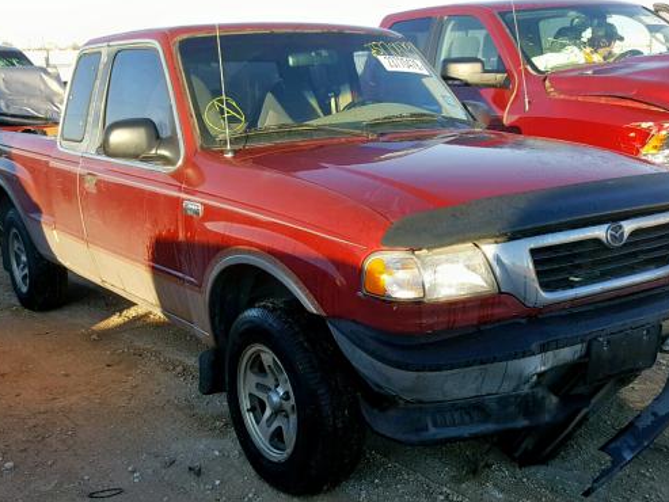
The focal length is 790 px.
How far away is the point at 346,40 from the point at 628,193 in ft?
6.62

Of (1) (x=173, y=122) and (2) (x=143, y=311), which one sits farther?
(2) (x=143, y=311)

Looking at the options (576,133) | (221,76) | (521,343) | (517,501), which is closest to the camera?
(521,343)

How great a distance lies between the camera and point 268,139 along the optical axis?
3802 millimetres

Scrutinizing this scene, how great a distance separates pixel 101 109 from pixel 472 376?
2.98 m

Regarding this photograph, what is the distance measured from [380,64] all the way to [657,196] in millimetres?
1866

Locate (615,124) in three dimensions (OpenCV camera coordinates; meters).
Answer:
(1.97, -0.89, 5.59)

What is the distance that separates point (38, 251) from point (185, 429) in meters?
2.43

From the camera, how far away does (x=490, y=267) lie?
271cm

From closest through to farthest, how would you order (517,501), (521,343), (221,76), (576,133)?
(521,343) → (517,501) → (221,76) → (576,133)

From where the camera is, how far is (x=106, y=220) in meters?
4.45

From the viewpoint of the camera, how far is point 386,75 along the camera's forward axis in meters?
4.39

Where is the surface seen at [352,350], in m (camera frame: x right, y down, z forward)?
(0.06, 0.35, 2.77)

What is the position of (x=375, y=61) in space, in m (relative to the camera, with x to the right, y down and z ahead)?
(0.23, -1.05, 4.42)

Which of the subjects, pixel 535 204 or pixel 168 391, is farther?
pixel 168 391

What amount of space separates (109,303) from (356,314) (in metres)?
3.96

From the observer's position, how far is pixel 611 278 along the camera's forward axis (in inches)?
116

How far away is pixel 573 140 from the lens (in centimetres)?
586

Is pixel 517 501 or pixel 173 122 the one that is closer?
pixel 517 501

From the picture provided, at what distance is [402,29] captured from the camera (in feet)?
25.2

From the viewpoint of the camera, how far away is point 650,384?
13.8 ft

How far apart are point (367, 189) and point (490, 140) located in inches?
45.1

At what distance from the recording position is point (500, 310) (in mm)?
2728
